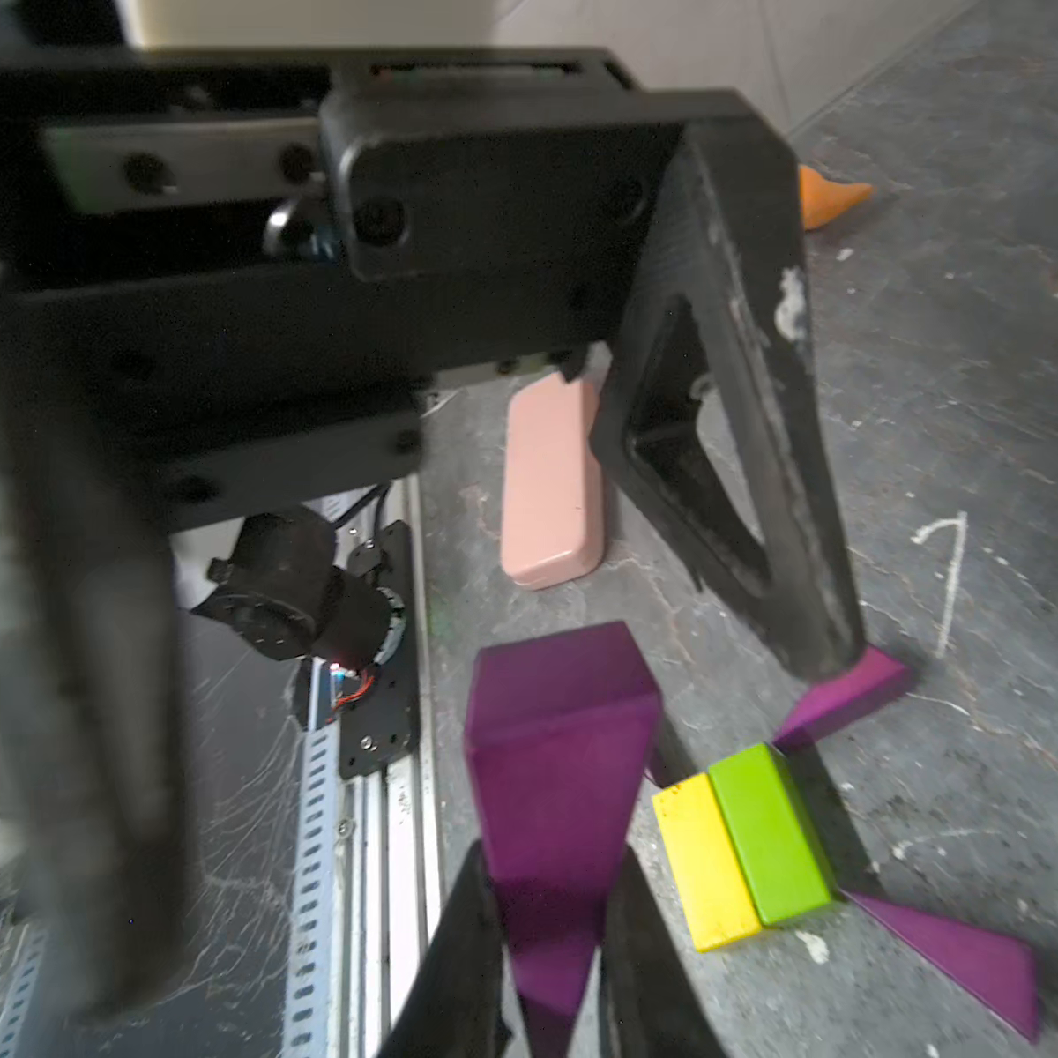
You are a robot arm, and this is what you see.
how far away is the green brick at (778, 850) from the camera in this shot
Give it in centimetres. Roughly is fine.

24 cm or so.

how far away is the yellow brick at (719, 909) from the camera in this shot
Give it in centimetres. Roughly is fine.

24 cm or so.

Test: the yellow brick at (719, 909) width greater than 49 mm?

No.

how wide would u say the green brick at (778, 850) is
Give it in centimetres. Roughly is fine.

That'd be about 3 cm.

